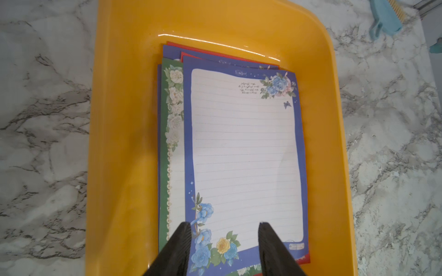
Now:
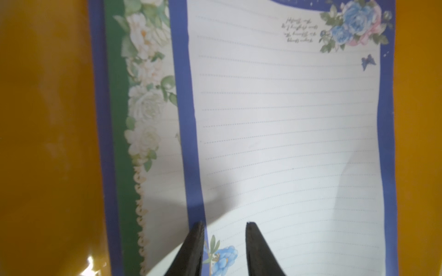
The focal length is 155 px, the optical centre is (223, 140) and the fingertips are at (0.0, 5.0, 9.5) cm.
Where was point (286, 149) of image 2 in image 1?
[244, 149]
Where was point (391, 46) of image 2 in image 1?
[297, 98]
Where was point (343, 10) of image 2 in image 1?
[272, 79]
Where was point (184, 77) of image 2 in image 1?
[190, 109]
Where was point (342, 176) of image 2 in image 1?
[279, 168]
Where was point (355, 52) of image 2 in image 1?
[280, 99]
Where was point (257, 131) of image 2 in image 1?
[225, 137]
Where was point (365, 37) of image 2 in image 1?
[284, 92]
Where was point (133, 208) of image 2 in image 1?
[166, 168]
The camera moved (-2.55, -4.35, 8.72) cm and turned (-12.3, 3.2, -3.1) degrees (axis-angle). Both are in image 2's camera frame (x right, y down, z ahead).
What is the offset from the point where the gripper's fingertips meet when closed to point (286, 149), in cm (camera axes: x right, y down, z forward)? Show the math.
Match in image 1: (244, 149)
Lens distortion: small
Without the rotation = (244, 149) rotated by (12.3, -3.2, 3.1) degrees = (236, 116)
Parallax in x = 236 - 286 = -50 px
Pixels from centre = 236 - 223 = 13 px
Depth = (focal length · move right - pixels from centre · move ahead) / parallax = (155 · (-2.55) - 13 · 8.72) / (-50) = (-395.25 - 113.36) / (-50) = -508.61 / (-50) = 10.2 cm
Right of the camera = (x - centre x) · depth / focal length = (286 - 223) · 10.2 / 155 = 4.1 cm
Down from the camera = (y - centre y) · depth / focal length = (149 - 140) · 10.2 / 155 = 0.6 cm
Offset = (right, down, depth) - fingertips = (4.1, 0.6, 10.2) - (0.0, 5.0, 9.5) = (4.1, -4.4, 0.7) cm
Is that point where the fingertips would close? no
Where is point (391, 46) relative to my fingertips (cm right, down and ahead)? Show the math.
Match in image 1: (297, 98)
Lens distortion: small
Without the rotation = (297, 98) rotated by (12.3, -3.2, 3.1) degrees = (295, 65)
Parallax in x = 295 - 391 = -96 px
Pixels from centre = 295 - 223 = 72 px
Depth = (focal length · move right - pixels from centre · move ahead) / parallax = (155 · (-2.55) - 72 · 8.72) / (-96) = (-395.25 - 627.84) / (-96) = -1023.09 / (-96) = 10.7 cm
Right of the camera ≈ 11.7 cm
Down from the camera ≈ -6.2 cm
Offset = (right, down, depth) - fingertips = (11.7, -6.2, 10.7) - (0.0, 5.0, 9.5) = (11.7, -11.2, 1.2) cm
Is that point where the fingertips would close? no
